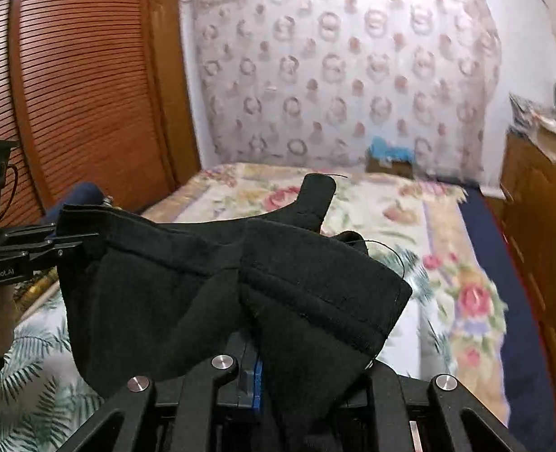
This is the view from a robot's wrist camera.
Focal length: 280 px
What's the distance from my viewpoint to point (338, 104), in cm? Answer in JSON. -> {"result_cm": 181.5}
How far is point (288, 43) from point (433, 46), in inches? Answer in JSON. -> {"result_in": 39.2}
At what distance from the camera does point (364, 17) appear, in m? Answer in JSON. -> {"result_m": 1.416}
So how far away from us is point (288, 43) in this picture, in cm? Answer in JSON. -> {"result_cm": 168.6}
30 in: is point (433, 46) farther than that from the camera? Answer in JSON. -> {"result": true}
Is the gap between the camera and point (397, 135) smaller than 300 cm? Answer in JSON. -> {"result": true}
